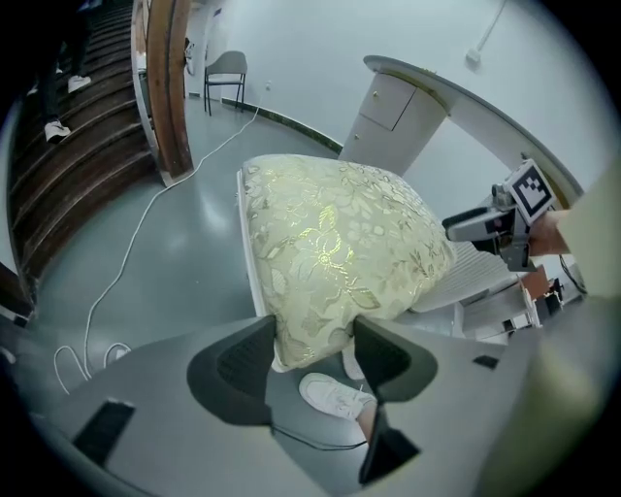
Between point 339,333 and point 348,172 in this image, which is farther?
point 348,172

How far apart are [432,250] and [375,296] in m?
0.132

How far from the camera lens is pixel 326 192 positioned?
0.157m

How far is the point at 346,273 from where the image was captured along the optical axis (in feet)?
0.371

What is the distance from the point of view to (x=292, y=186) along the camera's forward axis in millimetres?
149

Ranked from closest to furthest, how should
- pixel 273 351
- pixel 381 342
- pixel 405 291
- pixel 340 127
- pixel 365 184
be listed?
pixel 381 342 → pixel 273 351 → pixel 405 291 → pixel 365 184 → pixel 340 127

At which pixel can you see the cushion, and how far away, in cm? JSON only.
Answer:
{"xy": [340, 233], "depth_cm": 13.1}

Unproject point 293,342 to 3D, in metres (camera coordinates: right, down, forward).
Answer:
(-0.014, 0.069, 0.096)

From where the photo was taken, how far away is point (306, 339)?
0.295ft

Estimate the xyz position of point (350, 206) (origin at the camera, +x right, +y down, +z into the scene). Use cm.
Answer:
(4.2, -4.6, 15.6)

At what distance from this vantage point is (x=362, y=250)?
129mm

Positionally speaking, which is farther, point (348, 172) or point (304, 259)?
point (348, 172)

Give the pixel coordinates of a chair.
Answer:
(224, 73)

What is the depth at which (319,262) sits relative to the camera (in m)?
0.112

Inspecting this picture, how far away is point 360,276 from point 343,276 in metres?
0.015

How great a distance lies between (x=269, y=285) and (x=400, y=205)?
0.681 feet

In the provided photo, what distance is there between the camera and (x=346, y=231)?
135 mm

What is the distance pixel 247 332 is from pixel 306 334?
1.64 inches

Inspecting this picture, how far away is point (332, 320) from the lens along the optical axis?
0.097 m
